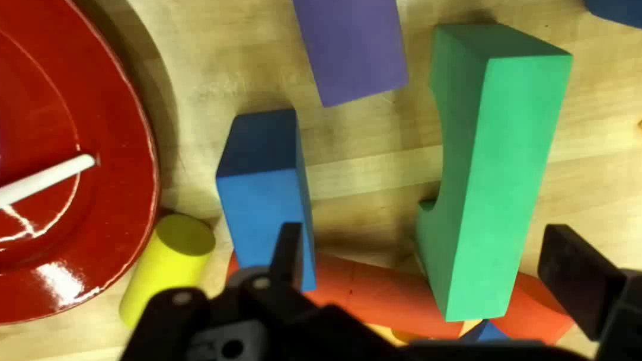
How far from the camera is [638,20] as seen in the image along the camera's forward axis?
197 mm

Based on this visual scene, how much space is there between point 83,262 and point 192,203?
0.075 m

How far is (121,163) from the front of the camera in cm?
24.9

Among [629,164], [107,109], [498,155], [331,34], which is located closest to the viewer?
[331,34]

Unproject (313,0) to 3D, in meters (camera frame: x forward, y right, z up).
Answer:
(0.158, -0.003, 0.065)

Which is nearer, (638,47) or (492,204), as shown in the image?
(492,204)

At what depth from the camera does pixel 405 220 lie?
0.984 ft

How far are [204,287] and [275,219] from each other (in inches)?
5.96

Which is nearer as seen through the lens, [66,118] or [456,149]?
[456,149]

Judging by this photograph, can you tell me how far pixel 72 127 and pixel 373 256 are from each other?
206 millimetres

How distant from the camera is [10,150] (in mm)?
257

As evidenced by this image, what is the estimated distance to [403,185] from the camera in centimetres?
28.6

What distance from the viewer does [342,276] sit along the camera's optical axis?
27.8 centimetres

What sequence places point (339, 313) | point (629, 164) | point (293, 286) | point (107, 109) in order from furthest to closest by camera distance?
point (629, 164) > point (107, 109) > point (293, 286) > point (339, 313)

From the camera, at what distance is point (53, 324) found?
0.333 m

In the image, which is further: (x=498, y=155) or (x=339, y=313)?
(x=498, y=155)

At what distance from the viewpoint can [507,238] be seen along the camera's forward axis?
0.218 metres

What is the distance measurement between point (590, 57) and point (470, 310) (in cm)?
16.4

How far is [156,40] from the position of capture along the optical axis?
236 mm

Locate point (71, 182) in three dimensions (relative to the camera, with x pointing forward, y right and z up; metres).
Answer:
(0.266, -0.148, -0.001)

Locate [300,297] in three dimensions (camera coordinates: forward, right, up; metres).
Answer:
(0.107, -0.005, -0.029)

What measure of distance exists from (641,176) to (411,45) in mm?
195

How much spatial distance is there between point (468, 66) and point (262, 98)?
0.117 m
